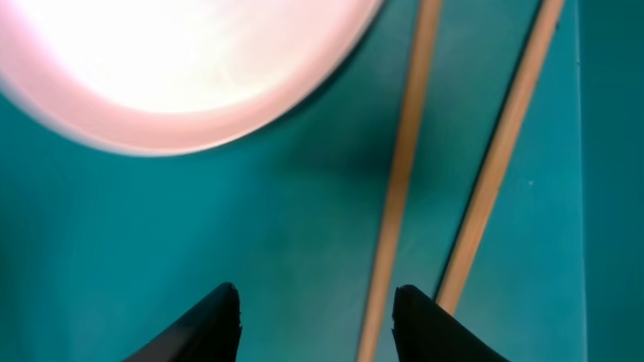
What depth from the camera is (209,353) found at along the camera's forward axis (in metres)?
0.071

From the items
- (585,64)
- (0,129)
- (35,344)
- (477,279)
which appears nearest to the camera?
(585,64)

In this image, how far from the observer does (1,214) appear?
0.179 meters

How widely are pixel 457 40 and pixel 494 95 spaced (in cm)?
2.4

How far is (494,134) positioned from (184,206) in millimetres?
135

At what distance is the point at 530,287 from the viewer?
13.7 centimetres

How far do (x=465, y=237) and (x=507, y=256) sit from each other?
18 mm

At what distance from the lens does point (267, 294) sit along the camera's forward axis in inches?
6.26

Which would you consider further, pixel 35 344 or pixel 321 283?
pixel 35 344

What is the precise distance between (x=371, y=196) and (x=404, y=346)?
0.066 m

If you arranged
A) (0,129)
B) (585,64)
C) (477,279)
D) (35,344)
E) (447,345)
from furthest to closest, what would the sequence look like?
(35,344) → (0,129) → (477,279) → (585,64) → (447,345)

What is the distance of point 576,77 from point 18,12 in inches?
8.94

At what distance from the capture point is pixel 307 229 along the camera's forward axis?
150 millimetres

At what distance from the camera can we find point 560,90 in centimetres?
12.3

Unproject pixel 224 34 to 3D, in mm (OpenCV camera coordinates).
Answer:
(-40, -60, 138)

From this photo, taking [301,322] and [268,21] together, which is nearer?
[268,21]

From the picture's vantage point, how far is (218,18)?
13.7 cm

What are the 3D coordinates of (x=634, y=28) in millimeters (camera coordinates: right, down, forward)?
(97, -48, 107)

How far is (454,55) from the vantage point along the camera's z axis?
5.00 inches

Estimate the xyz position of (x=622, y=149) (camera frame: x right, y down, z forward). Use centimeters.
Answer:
(10.1, -1.1, 11.6)

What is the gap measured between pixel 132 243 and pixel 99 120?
6.2 cm

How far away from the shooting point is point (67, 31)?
0.148m

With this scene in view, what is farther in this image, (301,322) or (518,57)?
(301,322)
